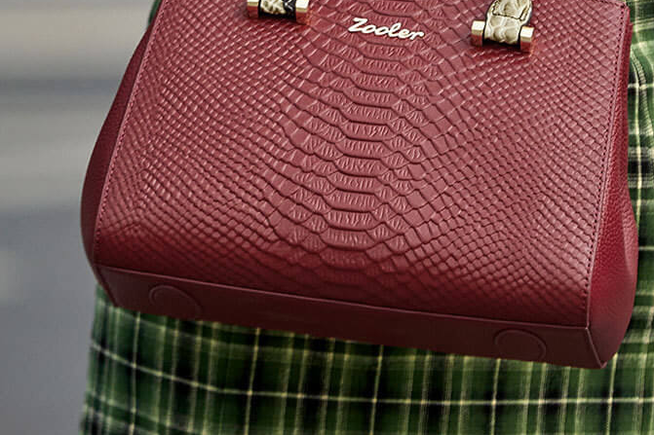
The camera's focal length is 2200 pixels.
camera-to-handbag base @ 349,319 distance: 45 in
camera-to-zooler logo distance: 45 in
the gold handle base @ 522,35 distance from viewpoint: 45 in
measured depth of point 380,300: 44 in
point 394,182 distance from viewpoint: 44 in
